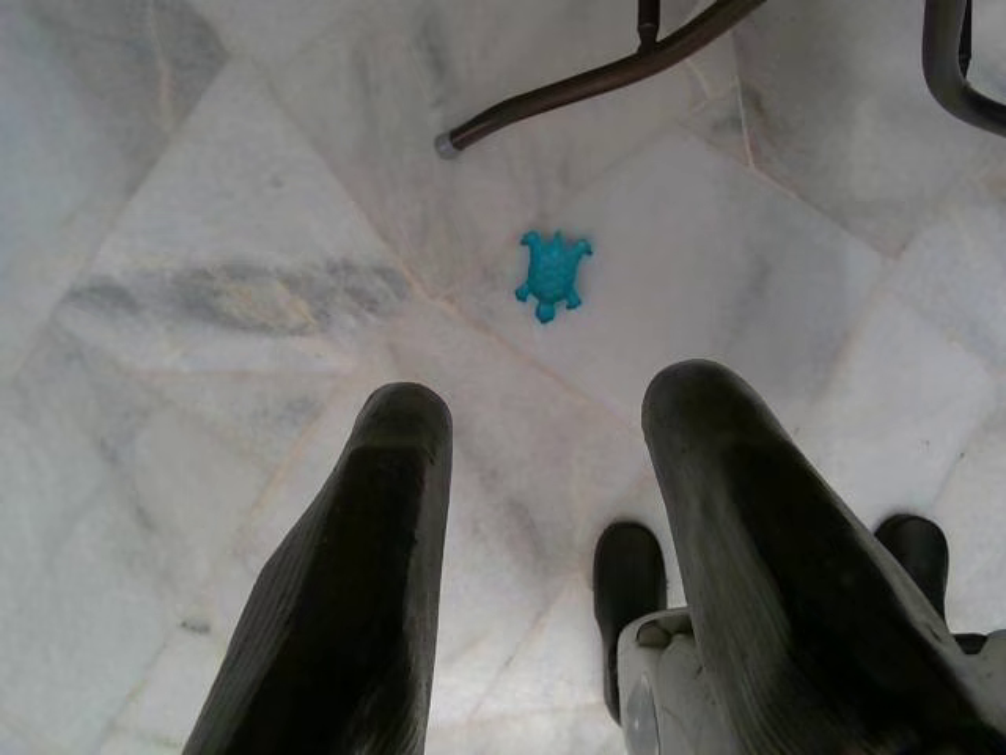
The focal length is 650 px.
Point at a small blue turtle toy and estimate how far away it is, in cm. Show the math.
Pixel: (550, 269)
Endpoints: (549, 322), (558, 231)
Span in pixels = √((558 − 549)² + (322 − 231)²) = 91 px
True span ≈ 9.2 cm
Distance = focal length × true span / span in pixels = 650 × 9.2 / 91 = 65.7 cm
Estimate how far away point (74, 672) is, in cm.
68.0
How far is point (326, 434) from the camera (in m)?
0.672
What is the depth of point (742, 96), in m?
0.659
